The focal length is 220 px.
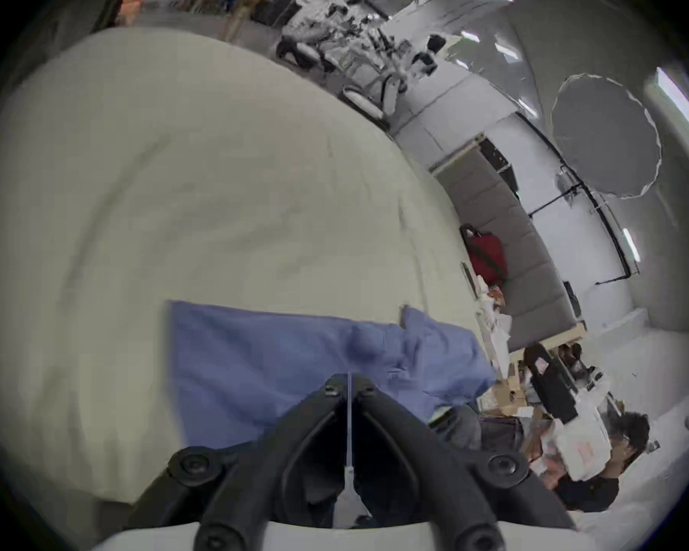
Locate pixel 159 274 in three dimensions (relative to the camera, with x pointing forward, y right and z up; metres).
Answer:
(0.141, -0.156, 0.002)

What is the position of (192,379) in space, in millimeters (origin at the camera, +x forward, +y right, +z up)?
(127, -115, -77)

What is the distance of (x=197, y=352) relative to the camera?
0.14 metres

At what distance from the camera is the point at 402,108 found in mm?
2862

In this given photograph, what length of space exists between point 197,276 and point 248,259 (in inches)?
2.18

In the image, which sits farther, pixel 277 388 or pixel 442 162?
pixel 442 162

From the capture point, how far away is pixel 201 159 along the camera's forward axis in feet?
0.69

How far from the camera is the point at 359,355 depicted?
0.22 meters

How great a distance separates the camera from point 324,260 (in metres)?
0.28

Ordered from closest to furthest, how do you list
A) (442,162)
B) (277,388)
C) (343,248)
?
(277,388), (343,248), (442,162)

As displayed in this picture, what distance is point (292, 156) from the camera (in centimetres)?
33.5

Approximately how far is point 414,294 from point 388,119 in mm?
2554

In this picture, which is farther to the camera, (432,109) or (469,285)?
(432,109)

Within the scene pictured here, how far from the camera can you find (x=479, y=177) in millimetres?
1011

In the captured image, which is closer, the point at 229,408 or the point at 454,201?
the point at 229,408

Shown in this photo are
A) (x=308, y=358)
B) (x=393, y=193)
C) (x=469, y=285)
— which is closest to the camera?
(x=308, y=358)

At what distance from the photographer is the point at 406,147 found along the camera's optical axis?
283.0 centimetres

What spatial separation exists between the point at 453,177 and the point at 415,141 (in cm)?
209.2

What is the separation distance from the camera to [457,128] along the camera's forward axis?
2204 mm

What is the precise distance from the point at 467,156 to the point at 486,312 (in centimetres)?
98.0

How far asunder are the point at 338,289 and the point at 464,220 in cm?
108.0

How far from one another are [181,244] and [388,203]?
17.67 inches

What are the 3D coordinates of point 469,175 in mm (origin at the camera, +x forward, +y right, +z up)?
(1063, 728, 596)
